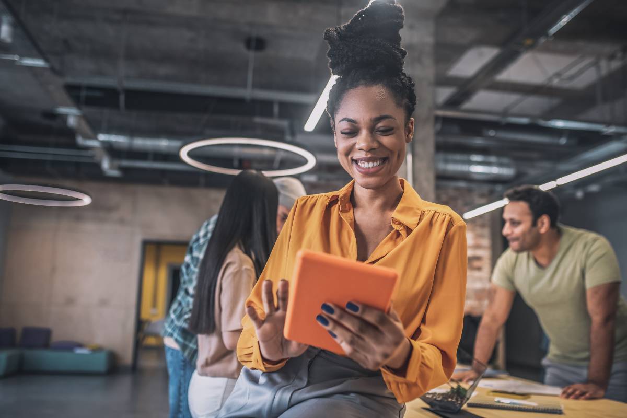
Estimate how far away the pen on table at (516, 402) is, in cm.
219.5
